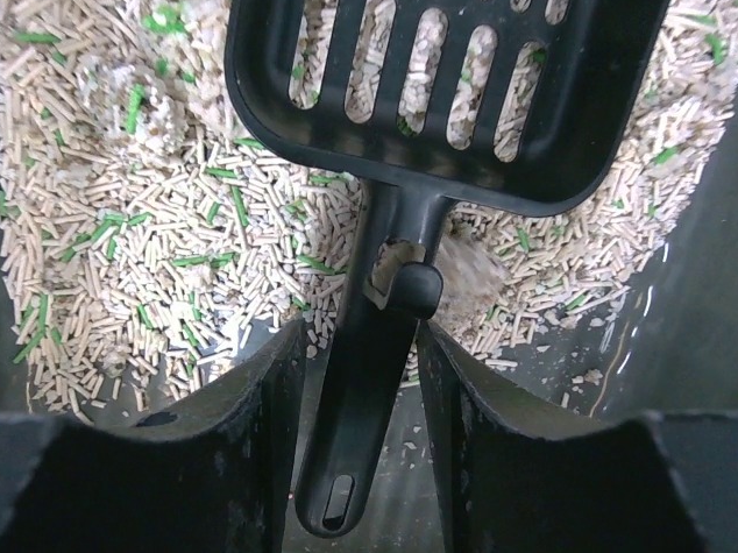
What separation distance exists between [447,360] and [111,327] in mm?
116

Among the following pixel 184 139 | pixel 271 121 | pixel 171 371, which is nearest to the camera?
pixel 271 121

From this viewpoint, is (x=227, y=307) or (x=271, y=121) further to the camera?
(x=227, y=307)

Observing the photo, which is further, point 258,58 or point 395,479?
point 395,479

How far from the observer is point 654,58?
14.3 centimetres

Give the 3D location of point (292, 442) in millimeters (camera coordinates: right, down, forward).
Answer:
(-21, 47, 127)

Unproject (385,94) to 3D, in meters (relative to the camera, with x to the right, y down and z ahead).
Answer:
(0.005, -0.053, 0.132)

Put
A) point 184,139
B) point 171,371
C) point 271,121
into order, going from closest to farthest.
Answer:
point 271,121 → point 184,139 → point 171,371

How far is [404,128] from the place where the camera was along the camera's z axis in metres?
0.138

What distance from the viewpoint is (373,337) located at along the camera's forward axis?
0.403ft

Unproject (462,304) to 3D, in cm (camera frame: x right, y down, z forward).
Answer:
(3.0, 0.9, 14.6)

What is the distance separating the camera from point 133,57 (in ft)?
0.413

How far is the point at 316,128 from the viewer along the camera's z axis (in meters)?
0.121

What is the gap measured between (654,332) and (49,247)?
0.693 feet

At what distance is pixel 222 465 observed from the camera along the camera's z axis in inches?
2.60

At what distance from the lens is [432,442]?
12.6 cm

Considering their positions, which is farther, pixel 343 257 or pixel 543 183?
pixel 343 257

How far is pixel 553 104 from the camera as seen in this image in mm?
136

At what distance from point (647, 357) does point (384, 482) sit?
110 millimetres

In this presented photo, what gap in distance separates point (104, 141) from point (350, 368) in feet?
0.323

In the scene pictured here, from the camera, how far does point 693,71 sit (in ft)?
0.473

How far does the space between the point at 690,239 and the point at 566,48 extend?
80 millimetres

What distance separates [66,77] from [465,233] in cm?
12.8
